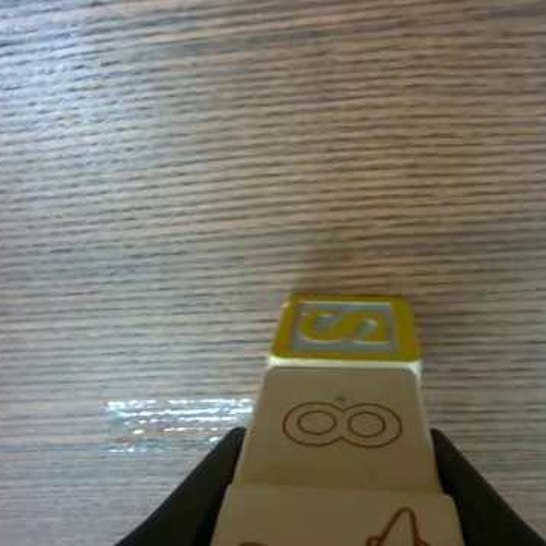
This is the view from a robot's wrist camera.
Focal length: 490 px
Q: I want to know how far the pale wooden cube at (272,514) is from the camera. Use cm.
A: about 6.4cm
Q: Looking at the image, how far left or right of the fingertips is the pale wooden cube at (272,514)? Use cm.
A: 0.8cm left
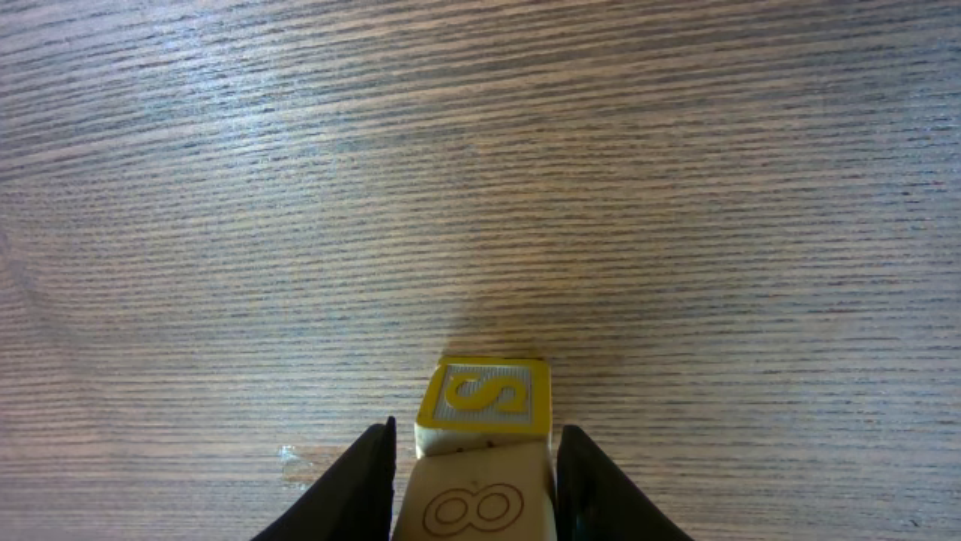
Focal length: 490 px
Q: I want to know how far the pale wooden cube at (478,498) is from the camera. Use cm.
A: about 9.0cm
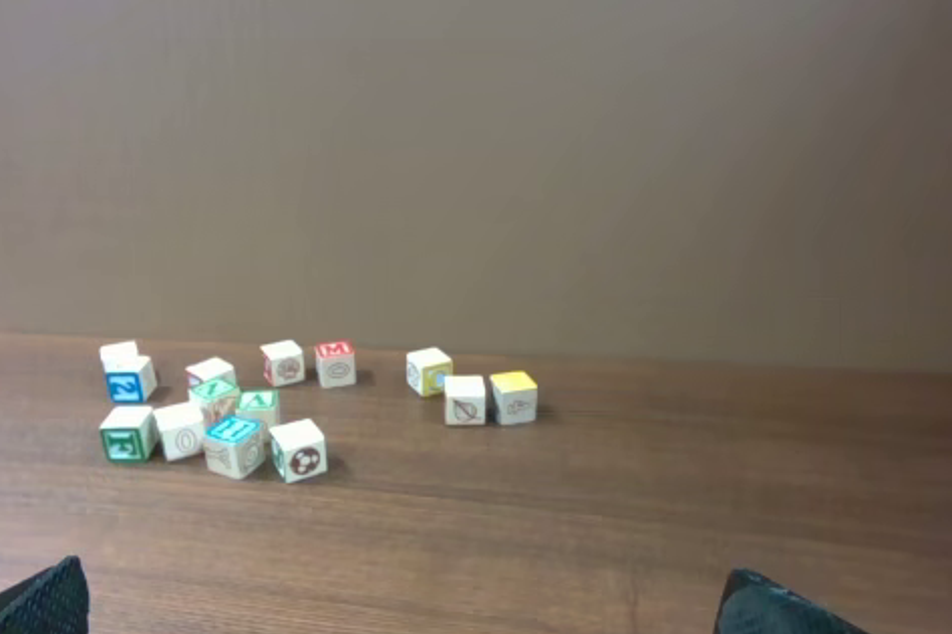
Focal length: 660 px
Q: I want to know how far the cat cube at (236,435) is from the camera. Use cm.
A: about 44.7cm
